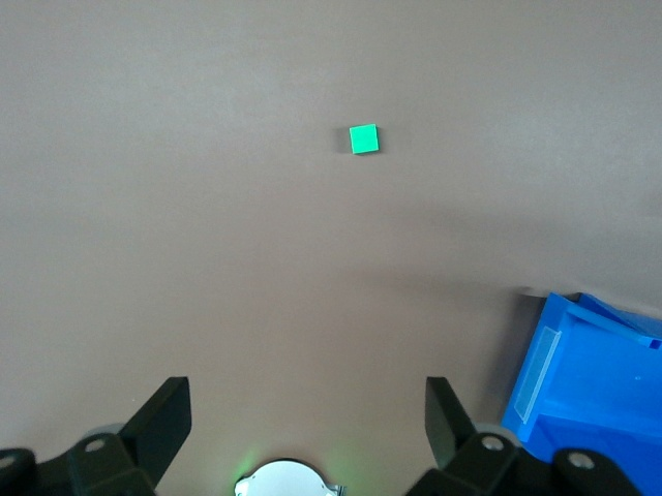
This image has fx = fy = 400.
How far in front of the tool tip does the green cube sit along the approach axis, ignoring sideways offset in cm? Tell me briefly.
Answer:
40.2 centimetres more.
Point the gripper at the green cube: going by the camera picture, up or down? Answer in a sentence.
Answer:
The answer is up.
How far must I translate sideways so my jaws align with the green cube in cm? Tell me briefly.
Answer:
Close to 5.1 centimetres right.
